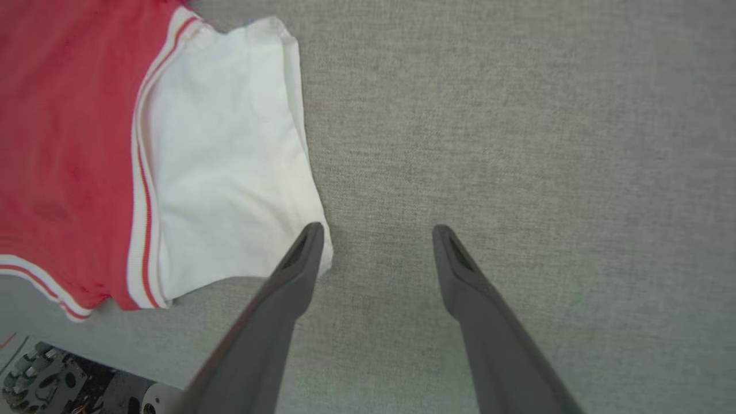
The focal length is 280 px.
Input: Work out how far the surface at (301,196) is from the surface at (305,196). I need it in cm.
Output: 0.2
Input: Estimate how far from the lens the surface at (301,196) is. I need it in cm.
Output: 13.5
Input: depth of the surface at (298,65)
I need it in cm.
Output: 13.4
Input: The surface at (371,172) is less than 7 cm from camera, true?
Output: no
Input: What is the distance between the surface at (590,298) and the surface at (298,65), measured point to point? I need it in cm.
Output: 16.8
